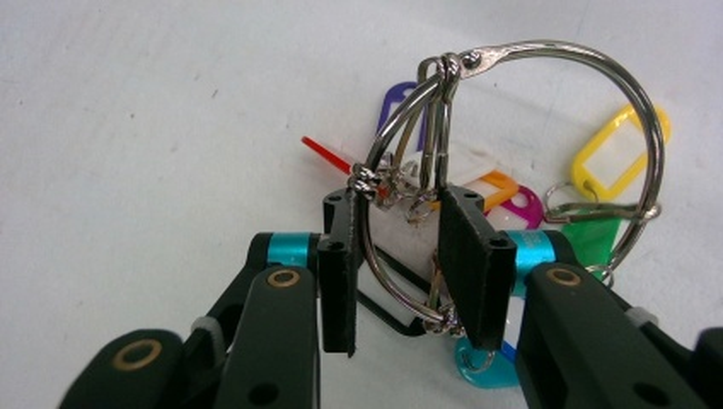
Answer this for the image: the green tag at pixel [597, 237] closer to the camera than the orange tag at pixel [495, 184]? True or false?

true

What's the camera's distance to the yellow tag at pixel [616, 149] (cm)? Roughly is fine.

15 centimeters

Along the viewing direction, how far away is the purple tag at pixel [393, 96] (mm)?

169 millimeters

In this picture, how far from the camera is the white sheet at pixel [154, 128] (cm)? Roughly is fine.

18 centimeters

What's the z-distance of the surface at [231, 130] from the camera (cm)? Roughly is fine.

18 centimeters

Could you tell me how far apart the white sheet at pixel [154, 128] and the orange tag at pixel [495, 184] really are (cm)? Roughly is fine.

16 centimeters

